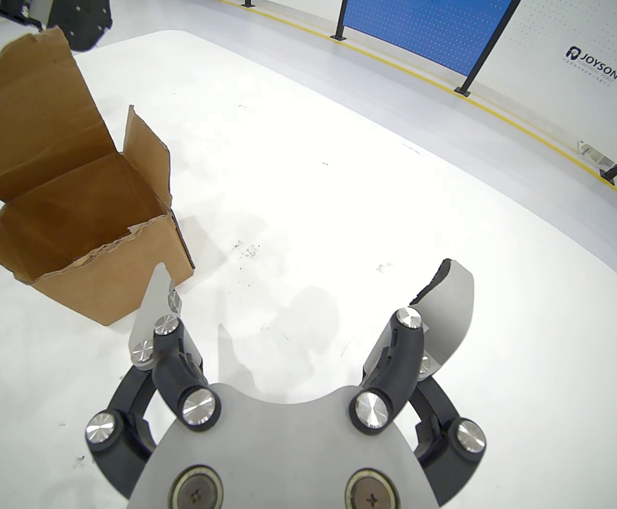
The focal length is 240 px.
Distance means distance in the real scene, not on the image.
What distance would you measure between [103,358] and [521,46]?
280.9cm

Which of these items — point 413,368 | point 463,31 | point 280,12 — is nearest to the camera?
point 413,368

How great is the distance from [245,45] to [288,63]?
49.6 cm

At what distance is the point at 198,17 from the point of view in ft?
7.529

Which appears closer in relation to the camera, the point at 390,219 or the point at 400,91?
the point at 390,219

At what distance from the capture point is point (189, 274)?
0.670ft

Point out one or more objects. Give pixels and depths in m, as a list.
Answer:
- carton (85, 201): 0.169 m

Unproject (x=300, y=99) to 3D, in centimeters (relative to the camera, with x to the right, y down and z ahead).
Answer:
(-1.7, -26.1, 39.0)

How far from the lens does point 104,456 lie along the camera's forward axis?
0.059 meters

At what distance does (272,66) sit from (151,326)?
7.865ft

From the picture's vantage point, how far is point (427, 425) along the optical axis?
0.269 ft

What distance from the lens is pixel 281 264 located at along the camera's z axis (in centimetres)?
22.7

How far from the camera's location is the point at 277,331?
0.641ft

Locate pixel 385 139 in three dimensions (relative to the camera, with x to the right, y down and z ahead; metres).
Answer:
(0.115, -0.174, 0.361)

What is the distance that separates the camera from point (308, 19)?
2.407 meters

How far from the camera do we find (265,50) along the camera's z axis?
2015 millimetres

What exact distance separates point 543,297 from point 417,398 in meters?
0.271
